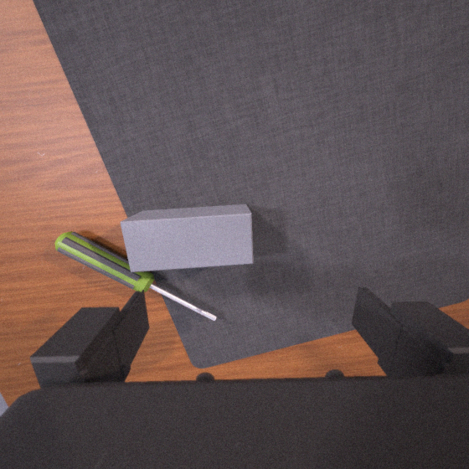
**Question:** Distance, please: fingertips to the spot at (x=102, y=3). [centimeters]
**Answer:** I estimate 19.6 centimeters.

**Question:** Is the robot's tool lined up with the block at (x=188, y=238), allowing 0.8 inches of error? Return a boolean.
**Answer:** False

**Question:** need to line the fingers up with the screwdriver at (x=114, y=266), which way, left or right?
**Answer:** Left.

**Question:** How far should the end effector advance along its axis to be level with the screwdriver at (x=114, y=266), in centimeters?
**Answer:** Approx. 5.6 centimeters.

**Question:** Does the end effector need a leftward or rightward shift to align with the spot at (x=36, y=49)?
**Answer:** Hmm, left.

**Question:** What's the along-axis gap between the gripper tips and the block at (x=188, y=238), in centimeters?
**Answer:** Close to 3.6 centimeters.

